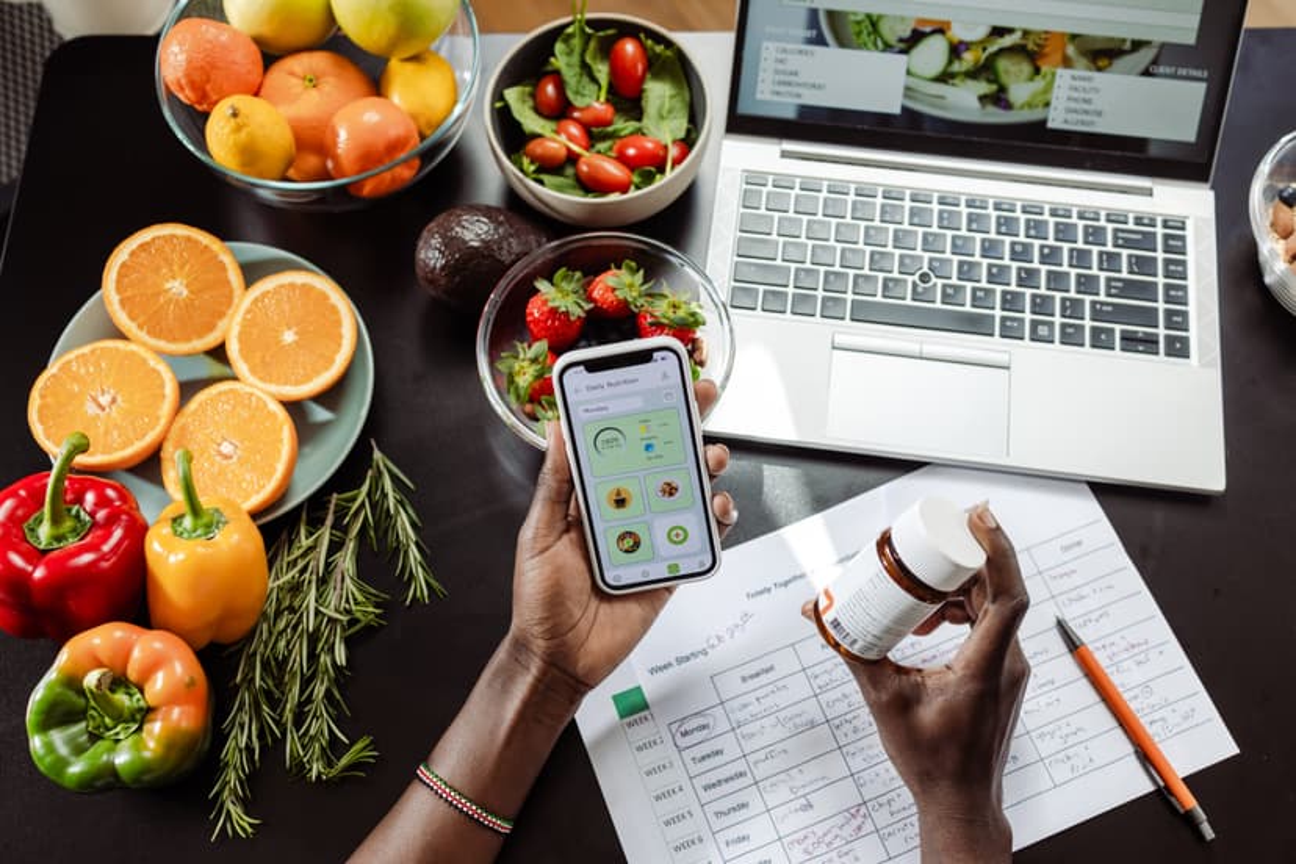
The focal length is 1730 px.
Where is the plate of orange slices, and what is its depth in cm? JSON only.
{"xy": [232, 374], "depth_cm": 109.5}
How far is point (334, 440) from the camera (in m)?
1.070
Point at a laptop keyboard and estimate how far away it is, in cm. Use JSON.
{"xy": [961, 263], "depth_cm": 109.8}
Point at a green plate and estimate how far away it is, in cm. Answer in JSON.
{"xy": [210, 367], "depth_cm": 109.4}
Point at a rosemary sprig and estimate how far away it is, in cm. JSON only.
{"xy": [315, 640], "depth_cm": 103.8}
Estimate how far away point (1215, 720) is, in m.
1.018
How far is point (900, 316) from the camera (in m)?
1.087
